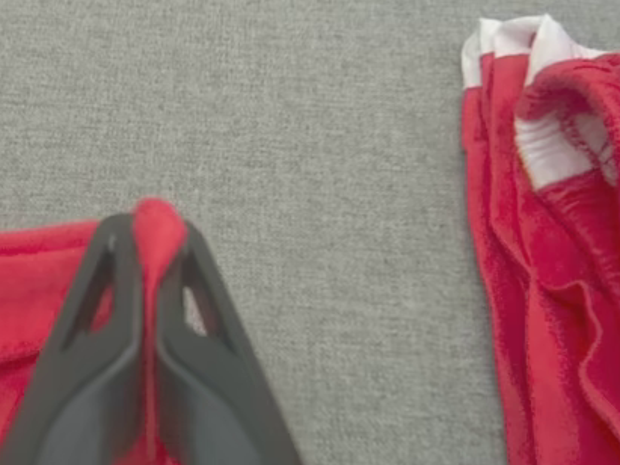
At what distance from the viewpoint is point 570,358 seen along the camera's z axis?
0.553 ft

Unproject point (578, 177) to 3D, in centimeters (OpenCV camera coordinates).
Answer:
(6.2, -1.4, 19.5)

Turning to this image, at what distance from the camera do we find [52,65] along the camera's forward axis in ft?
0.668

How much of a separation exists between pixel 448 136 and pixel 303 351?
77mm

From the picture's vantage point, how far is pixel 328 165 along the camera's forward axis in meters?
0.199

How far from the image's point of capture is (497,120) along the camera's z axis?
0.205 meters

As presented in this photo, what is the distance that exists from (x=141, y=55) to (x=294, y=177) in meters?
0.061

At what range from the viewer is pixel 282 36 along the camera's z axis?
8.89 inches

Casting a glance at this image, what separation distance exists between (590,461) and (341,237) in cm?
6.7

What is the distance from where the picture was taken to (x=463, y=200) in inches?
7.90

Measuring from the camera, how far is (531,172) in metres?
0.196

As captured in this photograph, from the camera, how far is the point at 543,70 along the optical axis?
0.189m

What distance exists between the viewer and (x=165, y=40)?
0.712ft

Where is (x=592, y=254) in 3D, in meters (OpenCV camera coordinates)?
(0.060, 0.004, 0.184)

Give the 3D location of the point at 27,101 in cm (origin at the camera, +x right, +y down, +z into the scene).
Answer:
(-7.7, -3.6, 19.4)
